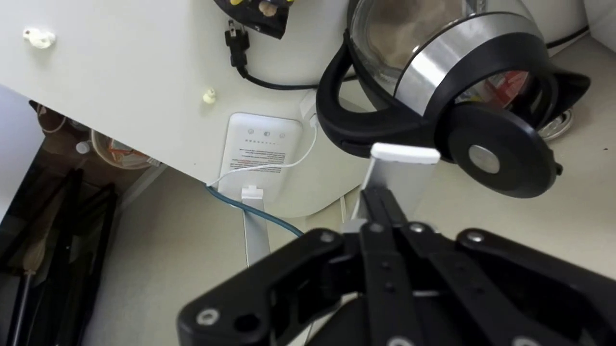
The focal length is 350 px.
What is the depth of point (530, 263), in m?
0.106
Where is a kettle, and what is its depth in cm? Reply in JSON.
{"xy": [426, 49], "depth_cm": 28.6}
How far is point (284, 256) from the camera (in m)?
0.109
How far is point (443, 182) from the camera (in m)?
0.570
